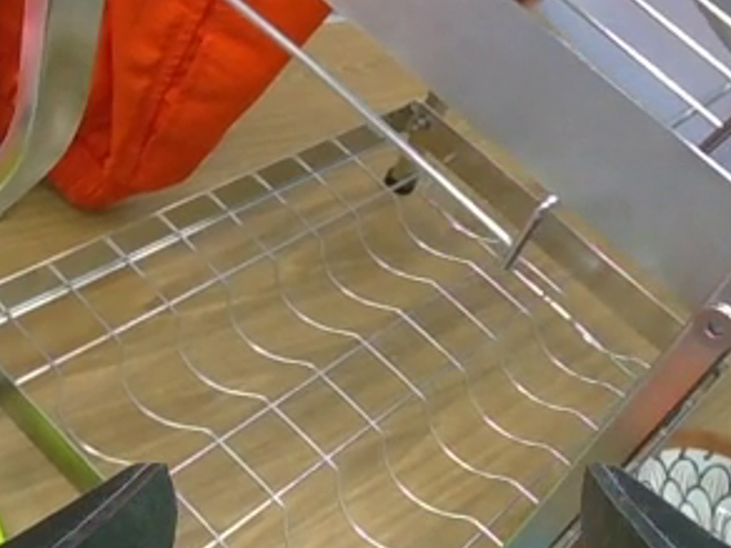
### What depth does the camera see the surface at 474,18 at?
21.2 centimetres.

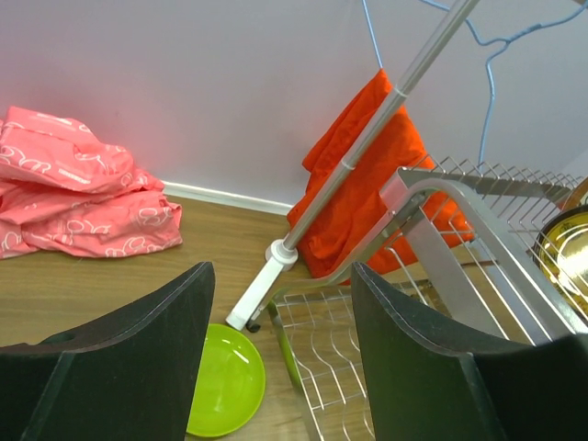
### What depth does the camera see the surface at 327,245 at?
62.3 centimetres.

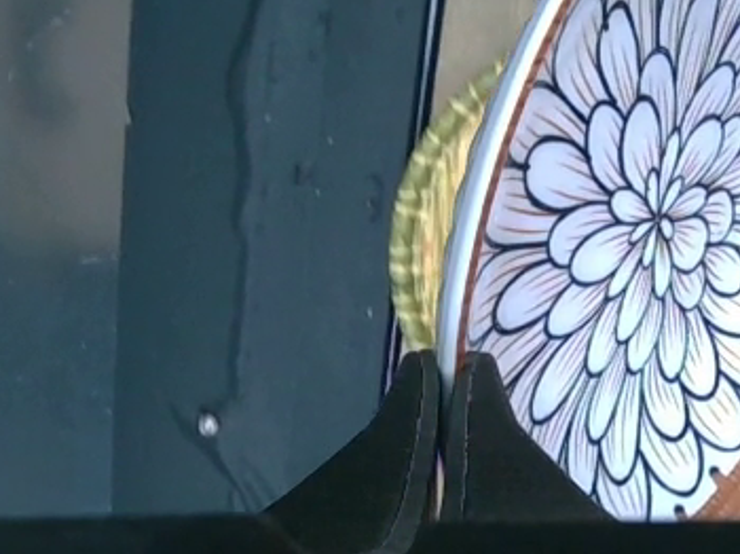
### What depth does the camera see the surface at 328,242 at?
35.9 centimetres.

